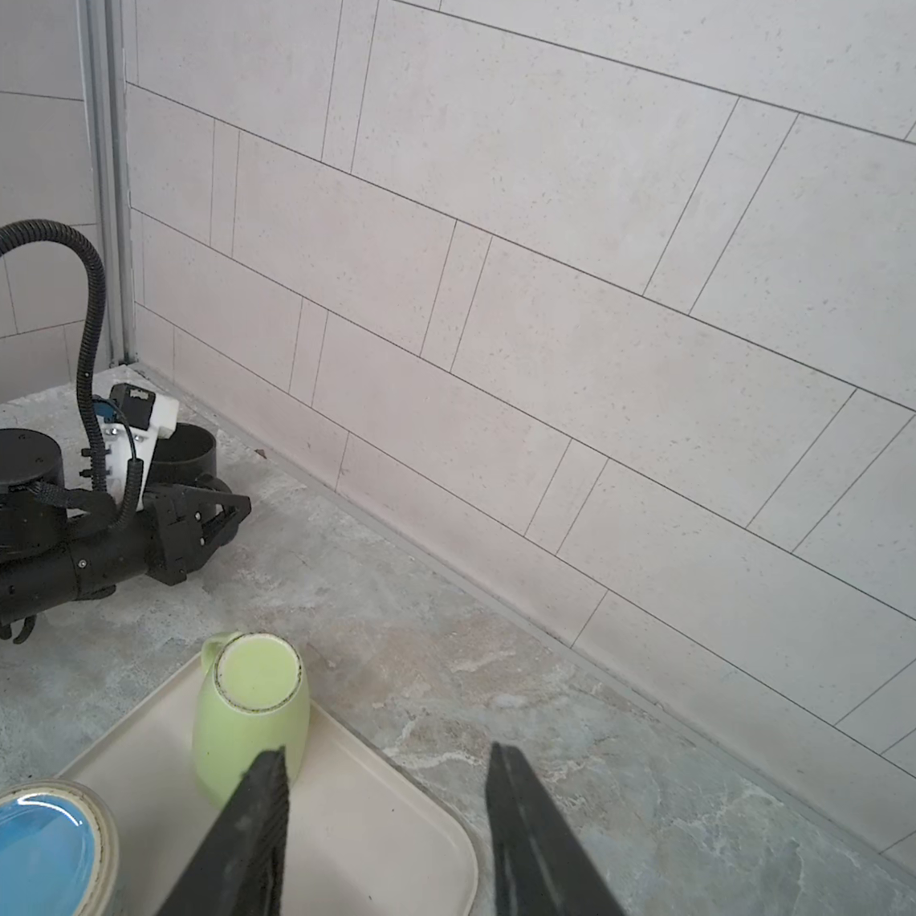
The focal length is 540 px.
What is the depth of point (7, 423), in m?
0.657
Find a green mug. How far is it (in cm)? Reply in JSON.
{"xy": [252, 703], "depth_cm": 35.1}
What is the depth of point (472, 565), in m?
0.632
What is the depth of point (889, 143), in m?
0.338
